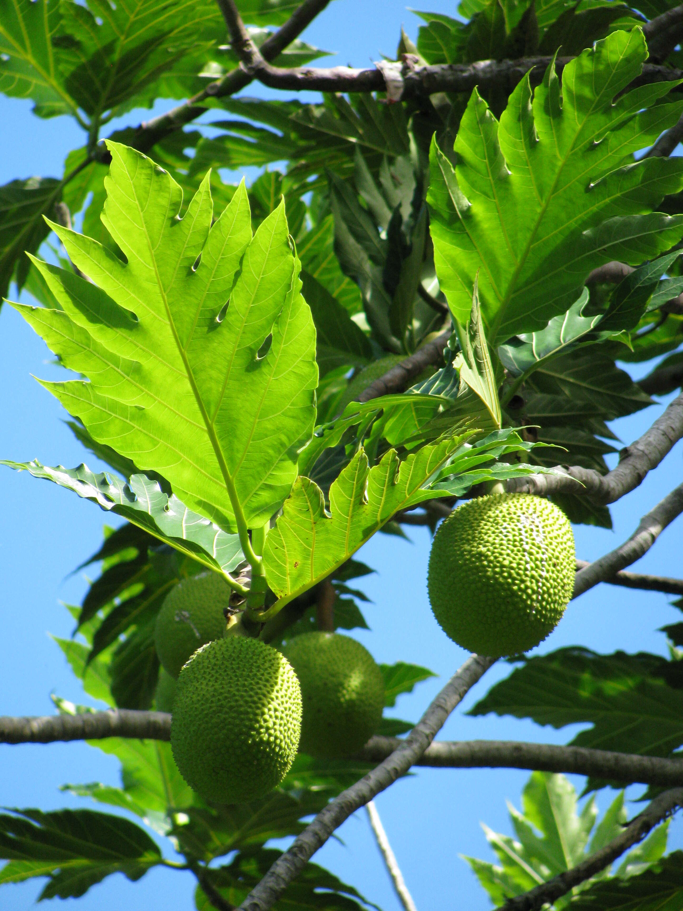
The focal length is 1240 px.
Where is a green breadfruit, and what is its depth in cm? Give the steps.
Position in the image: (235, 720)
Edges: (228, 802), (244, 638)
Size in pixels = sqrt((244 - 228)^2 + (802 - 638)^2) = 165 px
Actual size ≈ 15.2 cm
Depth = focal length * actual size / size in pixels = 1240 * 15.2 / 165 = 114.2 cm
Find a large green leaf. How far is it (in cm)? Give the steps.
Position in the image: (188, 343)
Edges: (111, 143), (261, 523)
Size in pixels = sqrt((261 - 111)^2 + (523 - 143)^2) = 409 px
Actual size ≈ 37.6 cm
Depth = focal length * actual size / size in pixels = 1240 * 37.6 / 409 = 114.0 cm
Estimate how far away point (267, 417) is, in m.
1.17
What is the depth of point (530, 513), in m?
1.25
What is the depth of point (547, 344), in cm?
141.2
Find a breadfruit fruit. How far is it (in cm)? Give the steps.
Position in the image: (502, 572)
Edges: (473, 650), (531, 495)
Size in pixels = sqrt((531 - 473)^2 + (650 - 495)^2) = 165 px
Actual size ≈ 16.4 cm
Depth = focal length * actual size / size in pixels = 1240 * 16.4 / 165 = 123.2 cm
